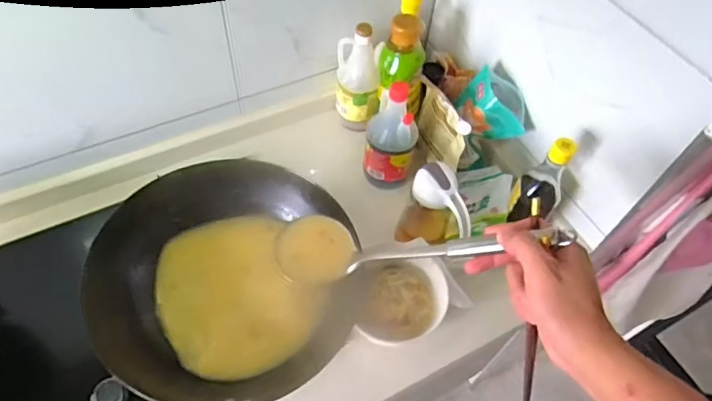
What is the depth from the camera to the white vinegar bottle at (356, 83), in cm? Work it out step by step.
Edge pixels: (357, 24), (357, 131)
Real size across the line of sight ~ 20.4 cm
Size in the image = 131 - 24 = 107 px
Focal length ~ 520 px
Distance = focal length * real size / size in the image = 520 * 20.4 / 107 = 99.1 cm
